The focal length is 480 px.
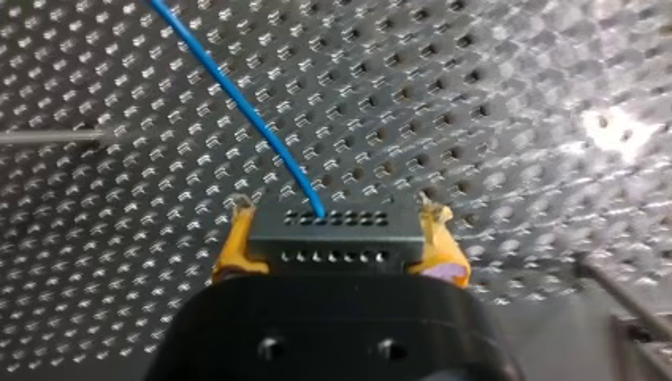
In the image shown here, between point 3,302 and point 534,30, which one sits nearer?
point 534,30

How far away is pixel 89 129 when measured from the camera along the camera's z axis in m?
0.338

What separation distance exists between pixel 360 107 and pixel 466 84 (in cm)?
6.5

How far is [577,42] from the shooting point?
0.892 feet

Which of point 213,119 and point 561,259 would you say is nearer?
point 561,259

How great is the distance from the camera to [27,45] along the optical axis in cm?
33.6

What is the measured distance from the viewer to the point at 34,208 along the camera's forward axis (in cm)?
35.6

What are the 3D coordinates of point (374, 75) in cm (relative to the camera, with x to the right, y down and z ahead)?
(2.3, -7.9, 29.5)

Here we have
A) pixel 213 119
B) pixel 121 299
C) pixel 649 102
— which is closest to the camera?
pixel 649 102

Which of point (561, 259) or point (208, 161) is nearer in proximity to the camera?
point (561, 259)

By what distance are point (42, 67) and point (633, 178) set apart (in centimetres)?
39.1

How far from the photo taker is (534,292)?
29.5 centimetres

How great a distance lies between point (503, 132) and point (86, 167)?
0.284m

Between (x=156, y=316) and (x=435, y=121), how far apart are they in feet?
0.787

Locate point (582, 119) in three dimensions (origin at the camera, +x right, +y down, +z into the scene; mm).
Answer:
(141, -48, 277)

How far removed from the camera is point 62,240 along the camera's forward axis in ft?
1.165

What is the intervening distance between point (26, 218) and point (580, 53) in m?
0.392

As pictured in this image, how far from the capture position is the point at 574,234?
0.286 metres

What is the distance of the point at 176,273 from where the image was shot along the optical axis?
0.341 m

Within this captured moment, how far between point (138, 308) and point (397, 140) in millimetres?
223

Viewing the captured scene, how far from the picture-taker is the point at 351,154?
30.5 cm

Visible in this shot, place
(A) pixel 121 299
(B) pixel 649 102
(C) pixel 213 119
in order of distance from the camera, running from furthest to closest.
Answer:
1. (A) pixel 121 299
2. (C) pixel 213 119
3. (B) pixel 649 102

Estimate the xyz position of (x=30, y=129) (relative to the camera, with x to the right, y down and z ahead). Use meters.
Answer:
(-0.221, -0.054, 0.345)
